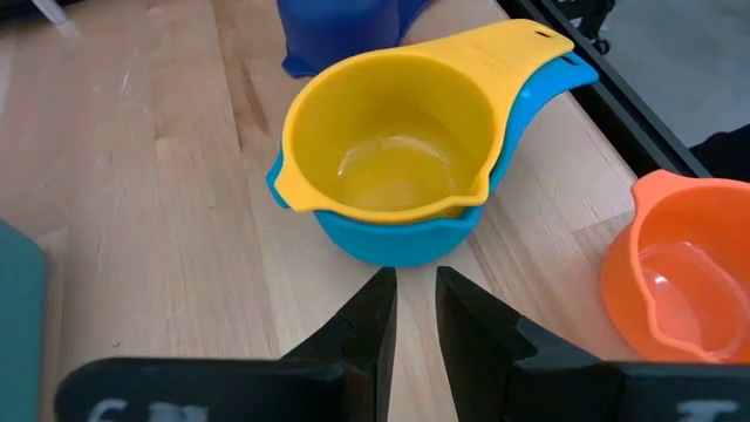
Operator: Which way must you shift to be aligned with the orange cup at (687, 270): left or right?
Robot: It's right for the orange cup at (687, 270).
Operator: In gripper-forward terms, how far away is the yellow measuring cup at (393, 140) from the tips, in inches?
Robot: Around 3.6 inches forward.
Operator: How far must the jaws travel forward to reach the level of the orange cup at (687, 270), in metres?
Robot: 0.043 metres along the approach axis.
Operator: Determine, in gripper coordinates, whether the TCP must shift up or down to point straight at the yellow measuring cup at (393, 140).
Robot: Shift up.
